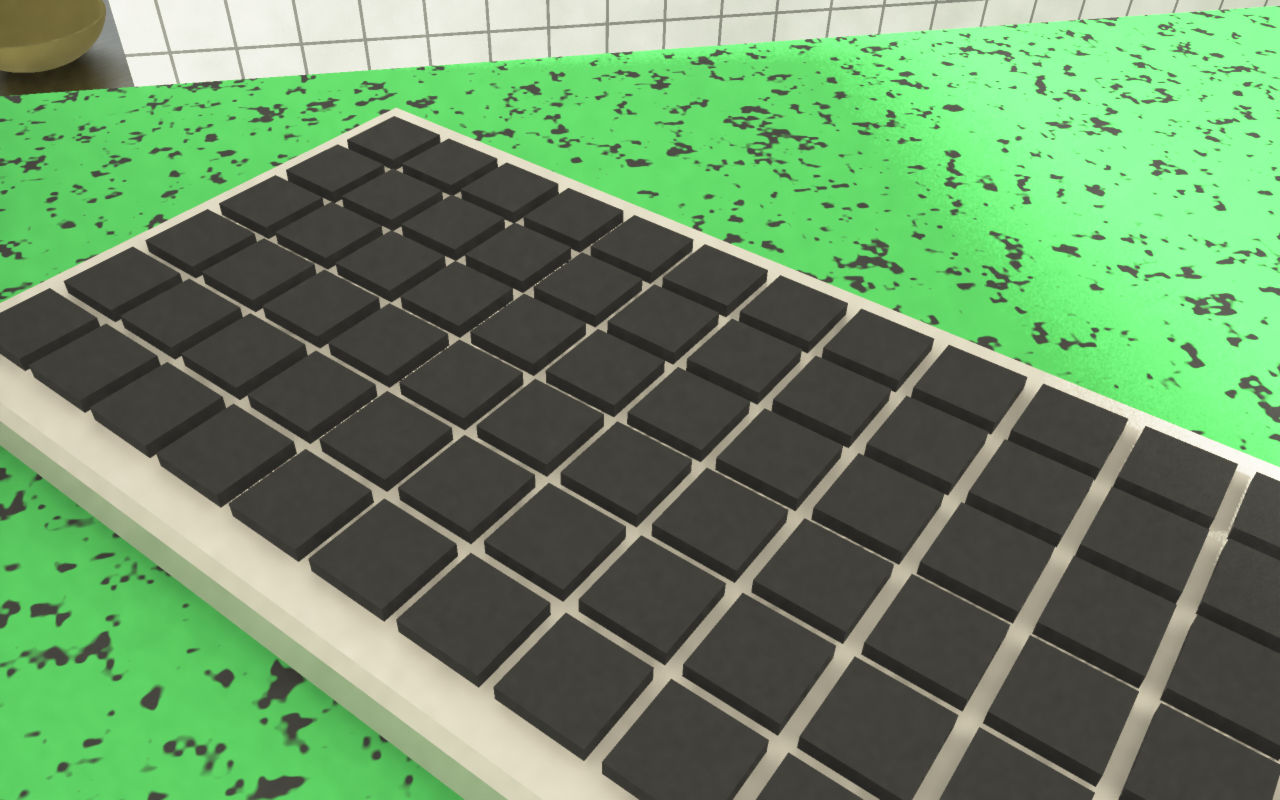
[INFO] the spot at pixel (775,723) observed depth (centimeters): 14.7
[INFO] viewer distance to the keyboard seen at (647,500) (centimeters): 17.6
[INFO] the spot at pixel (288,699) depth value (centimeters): 16.6
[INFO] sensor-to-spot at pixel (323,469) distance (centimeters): 18.0
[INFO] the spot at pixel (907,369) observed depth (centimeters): 20.3
